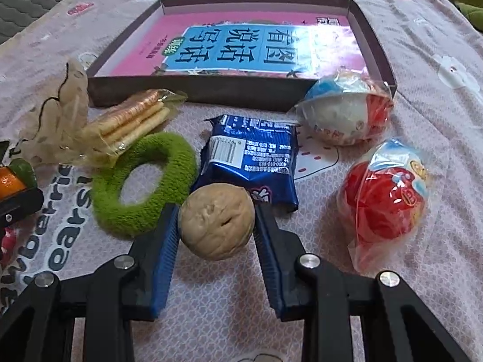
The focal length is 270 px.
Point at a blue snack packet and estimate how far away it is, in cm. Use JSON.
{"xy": [250, 153], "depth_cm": 15.7}
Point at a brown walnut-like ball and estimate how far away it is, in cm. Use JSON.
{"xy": [216, 217], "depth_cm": 9.9}
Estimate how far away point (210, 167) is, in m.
0.151
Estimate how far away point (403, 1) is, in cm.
37.0
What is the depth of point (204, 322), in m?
0.108
